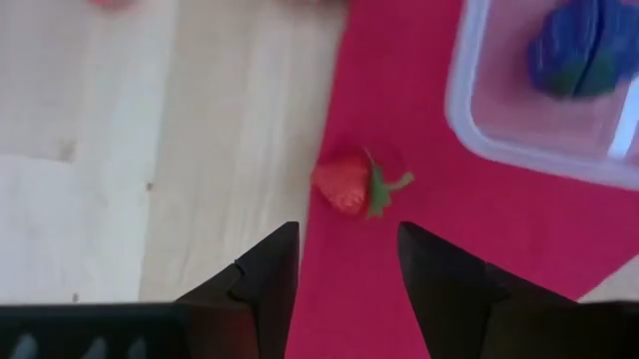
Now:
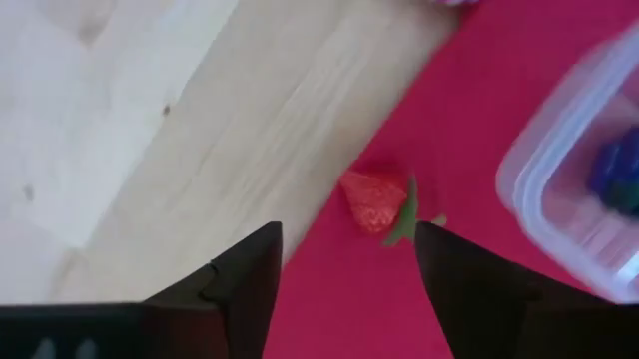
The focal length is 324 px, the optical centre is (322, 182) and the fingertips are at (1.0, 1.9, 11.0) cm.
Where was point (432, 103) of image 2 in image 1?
[359, 82]
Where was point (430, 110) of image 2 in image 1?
[360, 89]
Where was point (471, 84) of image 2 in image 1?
[384, 51]
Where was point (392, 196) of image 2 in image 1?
[355, 176]
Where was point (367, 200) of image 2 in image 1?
[337, 188]
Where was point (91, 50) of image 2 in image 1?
[73, 164]
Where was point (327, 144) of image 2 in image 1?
[288, 155]
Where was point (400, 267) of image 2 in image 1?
[385, 240]
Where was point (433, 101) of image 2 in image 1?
[359, 80]
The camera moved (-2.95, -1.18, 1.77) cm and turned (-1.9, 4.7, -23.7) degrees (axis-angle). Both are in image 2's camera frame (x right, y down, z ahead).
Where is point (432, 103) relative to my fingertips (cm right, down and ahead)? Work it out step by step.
Match in image 1: (359, 82)
Lens distortion: small
Corrected for the turn = (359, 82) rotated by (1.9, -4.7, 23.7) degrees = (372, 90)
Shift in x = 372 - 432 = -60 px
Pixels from centre = 372 - 322 = 50 px
Depth = (focal length * move right - pixels from centre * move ahead) / shift = (324 * (-2.95) - 50 * 1.77) / (-60) = (-955.8 - 88.5) / (-60) = -1044.3 / (-60) = 17.4 cm
Right of the camera = (x - centre x) * depth / focal length = (432 - 322) * 17.4 / 324 = 5.9 cm
Down from the camera = (y - centre y) * depth / focal length = (103 - 182) * 17.4 / 324 = -4.2 cm
From the fingertips = (right, down, depth) - fingertips = (5.9, -4.2, 17.4) - (1.0, 1.9, 11.0) = (4.9, -6.1, 6.4) cm
If I closed now, would that point be between the fingertips? no
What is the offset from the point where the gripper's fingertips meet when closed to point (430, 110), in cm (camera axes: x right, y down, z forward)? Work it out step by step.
Match in image 1: (360, 89)
Lens distortion: small
Corrected for the turn = (360, 89) rotated by (1.9, -4.7, 23.7) degrees = (370, 96)
Shift in x = 370 - 430 = -60 px
Pixels from centre = 370 - 322 = 48 px
Depth = (focal length * move right - pixels from centre * move ahead) / shift = (324 * (-2.95) - 48 * 1.77) / (-60) = (-955.8 - 84.96) / (-60) = -1040.76 / (-60) = 17.3 cm
Right of the camera = (x - centre x) * depth / focal length = (430 - 322) * 17.3 / 324 = 5.8 cm
Down from the camera = (y - centre y) * depth / focal length = (110 - 182) * 17.3 / 324 = -3.8 cm
From the fingertips = (right, down, depth) - fingertips = (5.8, -3.8, 17.3) - (1.0, 1.9, 11.0) = (4.8, -5.7, 6.3) cm
If I closed now, would that point be between the fingertips? no
